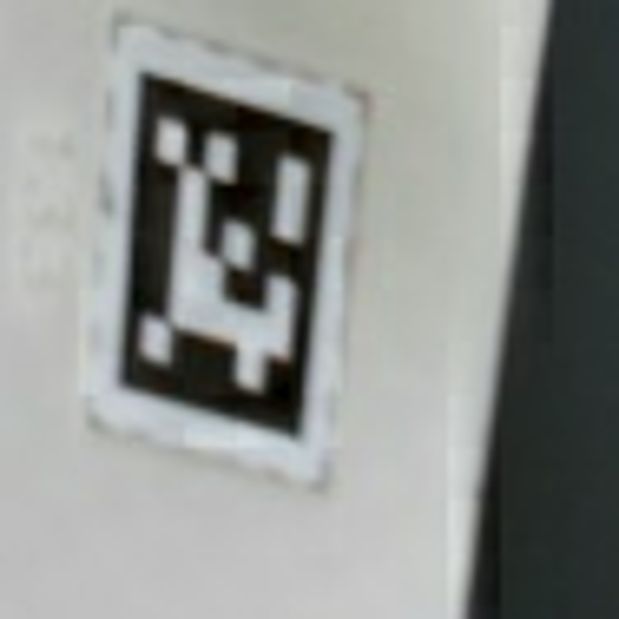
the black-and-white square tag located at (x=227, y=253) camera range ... 11 centimeters.
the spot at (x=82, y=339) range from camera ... 11 centimeters.
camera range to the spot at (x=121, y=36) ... 10 centimeters.
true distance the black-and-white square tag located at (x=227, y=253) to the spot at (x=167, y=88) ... 1 centimeter.
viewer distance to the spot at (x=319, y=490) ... 11 centimeters.
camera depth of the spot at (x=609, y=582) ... 15 centimeters.
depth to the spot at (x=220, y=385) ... 11 centimeters.
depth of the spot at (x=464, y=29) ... 10 centimeters.
